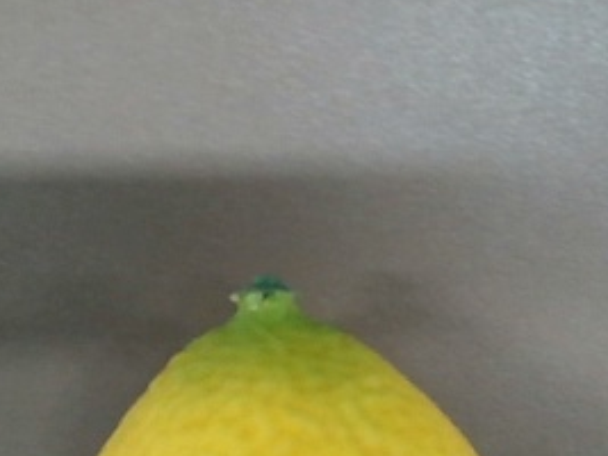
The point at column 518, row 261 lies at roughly 14.3 centimeters from the camera.
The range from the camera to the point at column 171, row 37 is 14.4 centimeters.
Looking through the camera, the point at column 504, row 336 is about 14.5 centimeters away.
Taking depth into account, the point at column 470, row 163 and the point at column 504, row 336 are 2.9 centimeters apart.
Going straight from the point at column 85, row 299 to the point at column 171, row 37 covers 4.5 centimeters.
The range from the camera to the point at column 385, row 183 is 14.4 centimeters.
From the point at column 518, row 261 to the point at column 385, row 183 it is 2.5 centimeters.
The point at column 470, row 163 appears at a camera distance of 14.2 centimeters.
